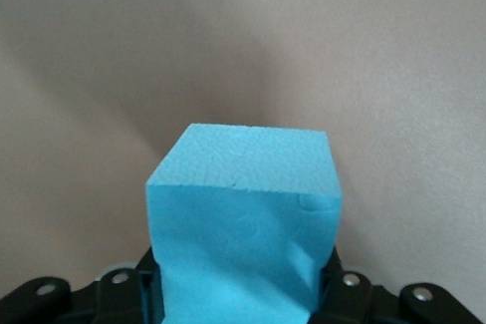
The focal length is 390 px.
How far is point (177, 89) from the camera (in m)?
0.22
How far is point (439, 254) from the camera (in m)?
0.24
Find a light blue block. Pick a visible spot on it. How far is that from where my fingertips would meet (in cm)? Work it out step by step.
Where the fingertips would meet: pixel (246, 257), depth ≈ 16.4 cm
Light blue block: pixel (244, 198), depth ≈ 11.4 cm
Ahead = object depth - fingertip depth = 11.4 - 16.4 = -5.0 cm
Right of the fingertips ≈ 0.3 cm
Down from the fingertips ≈ -3.6 cm
Straight-line distance = √(ahead² + right² + down²) = √((-5.0)² + 0.3² + (-3.6)²) = 6.2 cm
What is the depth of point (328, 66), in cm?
21.1
